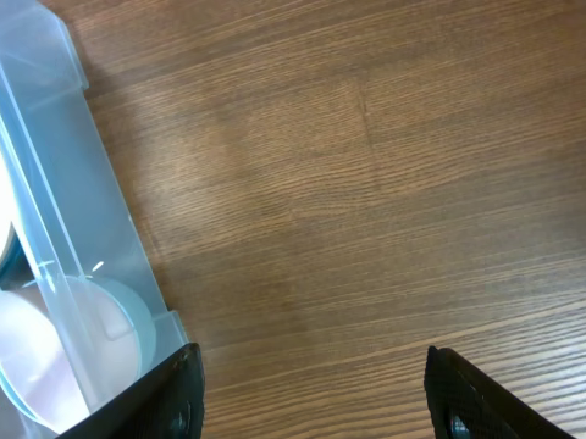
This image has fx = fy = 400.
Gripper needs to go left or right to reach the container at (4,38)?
Left!
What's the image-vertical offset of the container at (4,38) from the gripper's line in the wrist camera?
Moving 7 cm up aligns it.
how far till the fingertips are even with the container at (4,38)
Looks like 20 cm.
